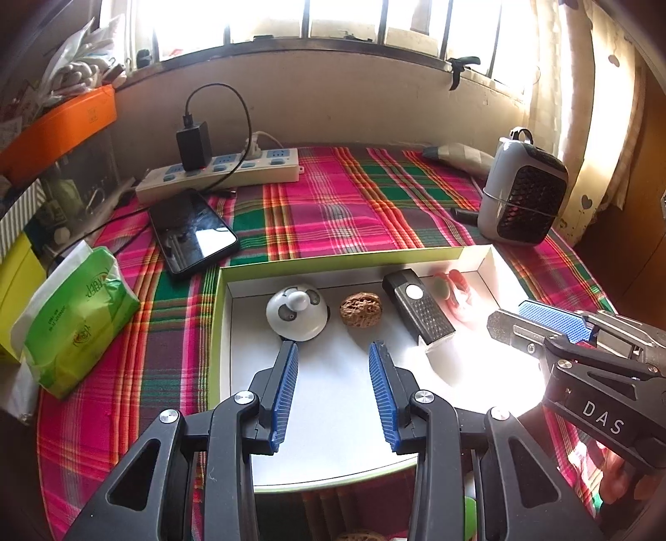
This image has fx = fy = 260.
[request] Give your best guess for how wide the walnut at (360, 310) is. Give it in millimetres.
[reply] My estimate is 29 millimetres.
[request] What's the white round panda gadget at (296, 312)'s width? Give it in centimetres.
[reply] 4.3 centimetres or so.
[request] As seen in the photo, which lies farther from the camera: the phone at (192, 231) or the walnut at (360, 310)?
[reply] I think the phone.
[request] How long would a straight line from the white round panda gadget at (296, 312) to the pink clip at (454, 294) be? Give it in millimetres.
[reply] Just about 126 millimetres.
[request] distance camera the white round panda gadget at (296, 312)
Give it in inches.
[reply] Approximately 6.7 inches.
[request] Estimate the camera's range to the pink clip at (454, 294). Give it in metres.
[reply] Estimated at 0.194 metres.
